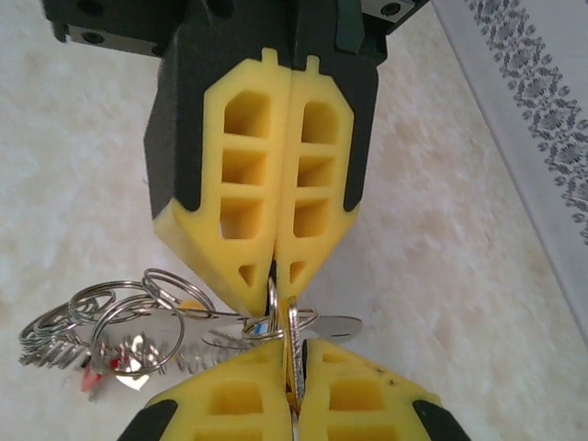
From where this photo was taken, how far away is the spot at pixel (551,265)?
A: 11 inches B: 21 inches
Answer: B
The spot at pixel (345,228) is how far from the spot at pixel (54,206)?
A: 10 inches B: 2 inches C: 1 inch D: 5 inches
Answer: A
What's the camera depth reading for the spot at pixel (449,54)?
A: 9 inches B: 15 inches C: 25 inches D: 40 inches
Answer: C
How far is the red tag located at (90,380) from me, looking through this camera?
A: 4 inches B: 6 inches C: 9 inches D: 3 inches
Answer: C
How far does the camera sit from the spot at pixel (345,228)?
A: 17 inches B: 6 inches C: 4 inches D: 11 inches
Answer: C
Of the two, the spot at pixel (49,47) and the spot at pixel (265,316), which one is farther back?
A: the spot at pixel (49,47) B: the spot at pixel (265,316)
Answer: A
please estimate depth for the spot at pixel (84,39)
A: 6 inches B: 4 inches
Answer: B
